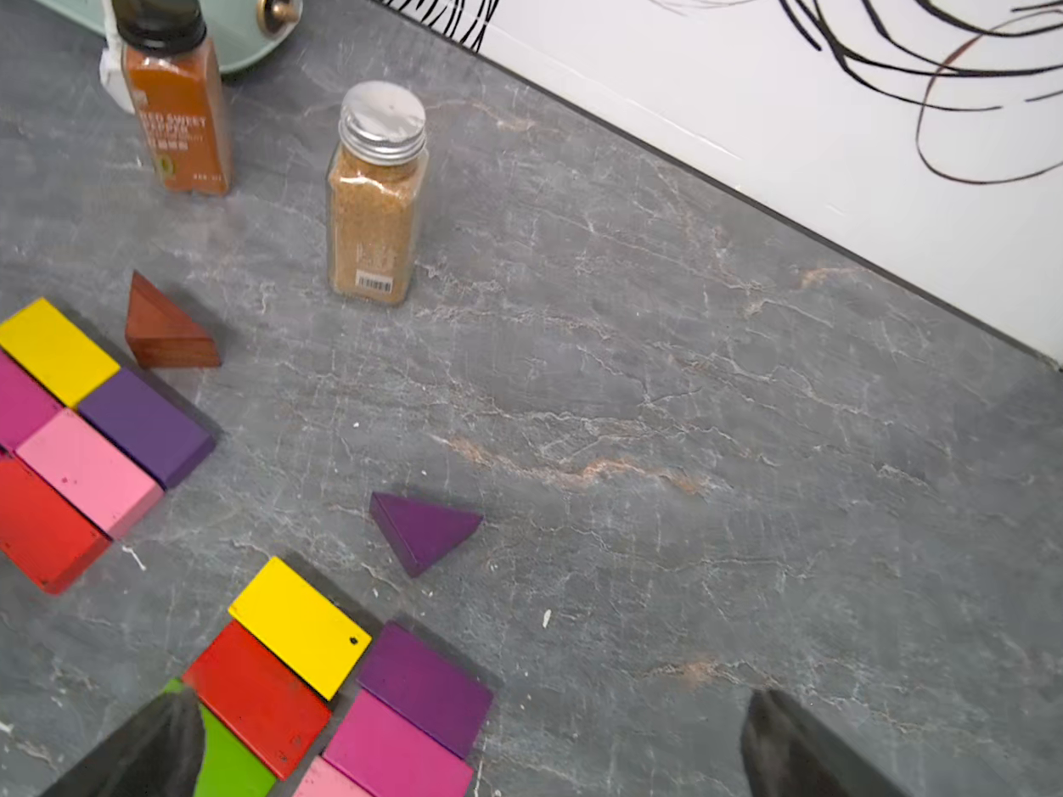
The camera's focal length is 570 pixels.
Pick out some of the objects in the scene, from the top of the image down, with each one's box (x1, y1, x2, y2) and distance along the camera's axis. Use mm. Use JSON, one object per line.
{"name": "glass spice jar", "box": [327, 81, 428, 305], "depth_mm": 289}
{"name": "brown triangular block", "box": [125, 272, 221, 368], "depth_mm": 296}
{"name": "purple rectangular block", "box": [76, 367, 216, 490], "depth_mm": 288}
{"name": "pink block", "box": [16, 409, 162, 539], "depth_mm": 272}
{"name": "purple triangular block", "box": [369, 492, 483, 578], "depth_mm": 277}
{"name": "yellow block", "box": [229, 558, 371, 700], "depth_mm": 264}
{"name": "red block", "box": [183, 620, 331, 779], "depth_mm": 245}
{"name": "purple rectangular block", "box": [358, 622, 492, 759], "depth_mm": 262}

